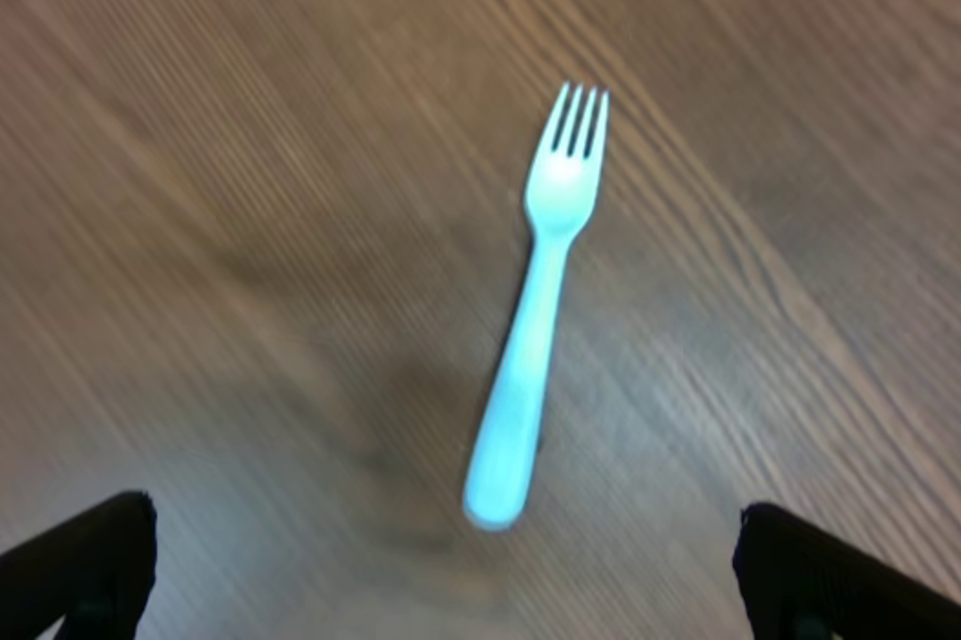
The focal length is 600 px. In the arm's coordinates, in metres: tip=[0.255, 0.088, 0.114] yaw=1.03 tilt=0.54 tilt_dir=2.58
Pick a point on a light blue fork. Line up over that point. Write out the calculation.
Light blue fork: at (532, 311)
Going straight down, the gripper lands at: (444, 431)
Offset right in the image ~ 0.030 m
Offset up in the image ~ 0.043 m
Image right, in the arm's axes = (cos(yaw), sin(yaw)) = (cos(1.03), sin(1.03)) = (0.515, 0.857)
Image up, in the arm's axes = (-sin(yaw), cos(yaw)) = (-0.857, 0.515)
Move = offset right * image right + offset up * image up = 0.030 * (0.515, 0.857) + 0.043 * (-0.857, 0.515) = (-0.021, 0.048) m
Target = tip + move = (0.255, 0.088) + (-0.021, 0.048) = (0.234, 0.136) m
Distance to move = sqrt((-0.021)**2 + 0.048**2) = 0.052 m
Lined up to begin with (within 0.02 m)? 0.052 >= 0.02, so no
